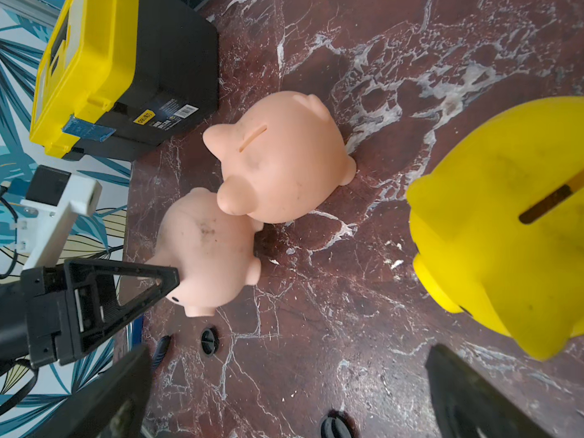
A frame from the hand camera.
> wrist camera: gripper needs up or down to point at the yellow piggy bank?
up
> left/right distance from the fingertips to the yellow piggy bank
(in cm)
10.1 right
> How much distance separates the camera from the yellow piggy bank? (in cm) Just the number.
10.7
